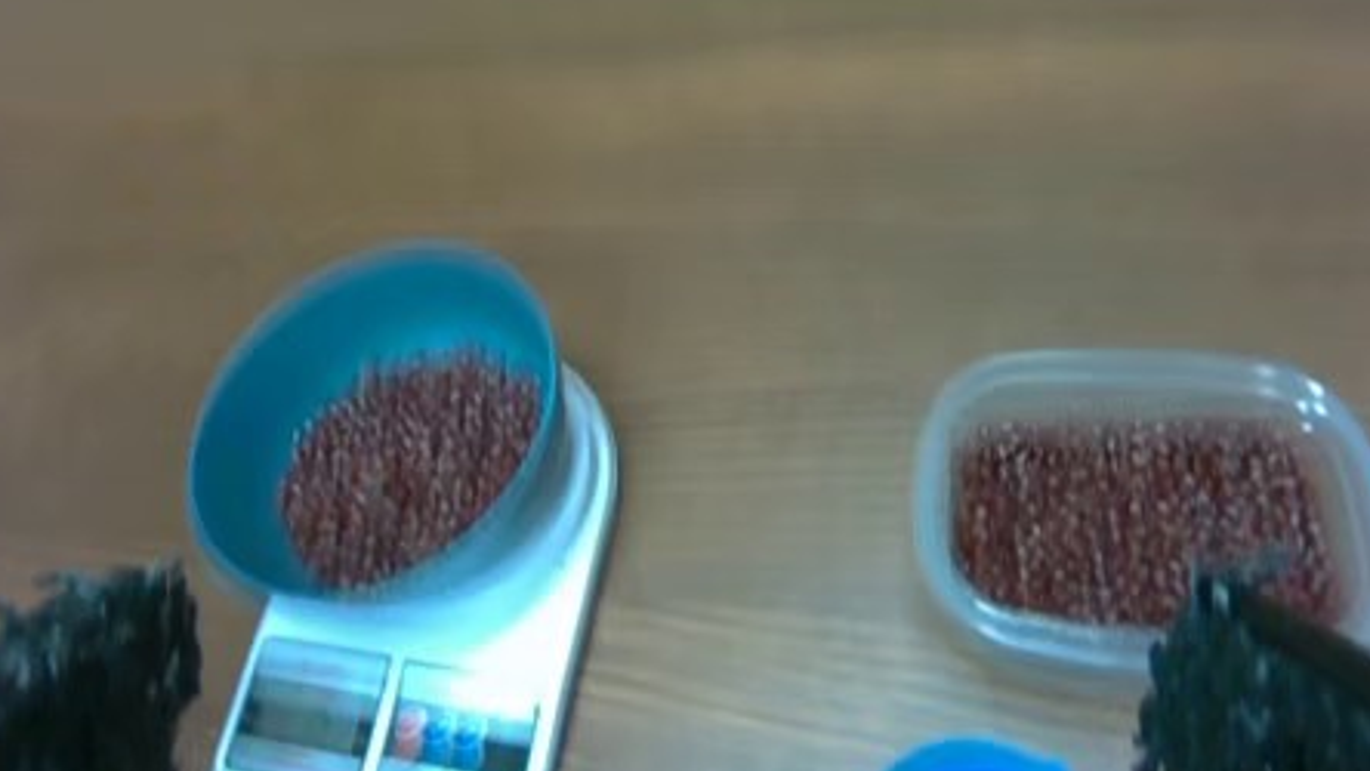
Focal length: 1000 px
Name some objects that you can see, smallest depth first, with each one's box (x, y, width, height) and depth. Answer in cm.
1. red beans: [953, 419, 389, 207]; 39.6 cm
2. red beans: [278, 348, 262, 238]; 45.8 cm
3. teal bowl: [188, 244, 374, 357]; 48.9 cm

